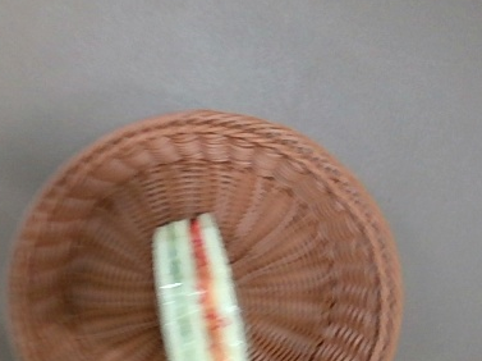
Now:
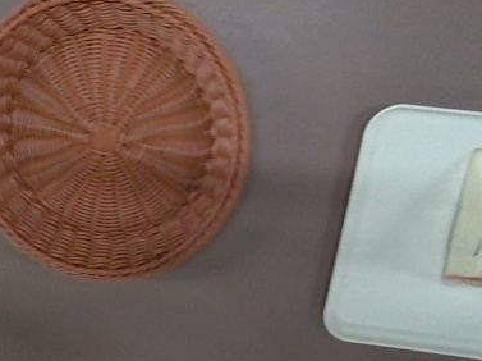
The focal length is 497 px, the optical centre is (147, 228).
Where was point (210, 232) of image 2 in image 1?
out of view
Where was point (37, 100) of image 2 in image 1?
[130, 218]
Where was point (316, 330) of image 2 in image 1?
out of view
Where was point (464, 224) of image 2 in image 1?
out of view
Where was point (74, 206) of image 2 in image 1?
[122, 356]
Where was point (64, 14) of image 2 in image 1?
[219, 142]
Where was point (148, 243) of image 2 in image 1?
out of view
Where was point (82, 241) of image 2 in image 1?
out of view
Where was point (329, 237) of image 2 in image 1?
out of view
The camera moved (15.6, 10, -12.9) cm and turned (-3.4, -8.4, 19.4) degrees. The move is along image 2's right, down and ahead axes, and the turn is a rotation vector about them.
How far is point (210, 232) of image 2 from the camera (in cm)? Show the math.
Same point in image 1: out of view, so can't triangulate
Depth: about 50.3 cm
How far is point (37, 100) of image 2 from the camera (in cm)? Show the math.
Same point in image 1: (130, 218)
Lens distortion: small
With the camera's turn undone = (130, 218) rotated by (3.4, 8.4, -19.4) degrees = (194, 183)
Disparity in x = 194 - 37 = 157 px
Pixels from centre = 194 - 147 = 47 px
Depth = (focal length * move right - pixels from centre * move ahead) / disparity = (497 * 15.6 - 47 * (-12.9)) / 157 = (7753.2 - (-606.3)) / 157 = 8359.5 / 157 = 53.2 cm
